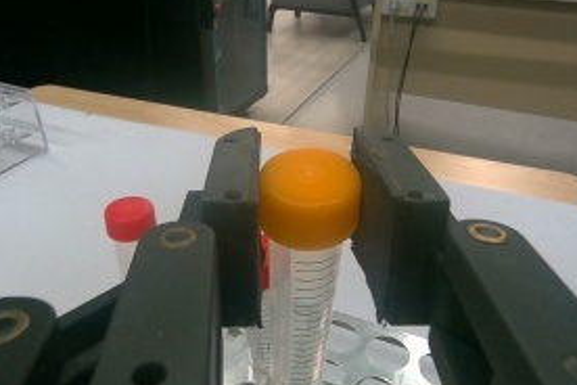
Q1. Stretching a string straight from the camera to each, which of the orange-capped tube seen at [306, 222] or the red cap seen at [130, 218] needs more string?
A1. the red cap

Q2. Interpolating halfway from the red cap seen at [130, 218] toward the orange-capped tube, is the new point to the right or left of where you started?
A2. right

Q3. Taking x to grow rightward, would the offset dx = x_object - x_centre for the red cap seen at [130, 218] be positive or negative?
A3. negative

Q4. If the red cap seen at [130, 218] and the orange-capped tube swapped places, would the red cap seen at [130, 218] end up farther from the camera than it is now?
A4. no

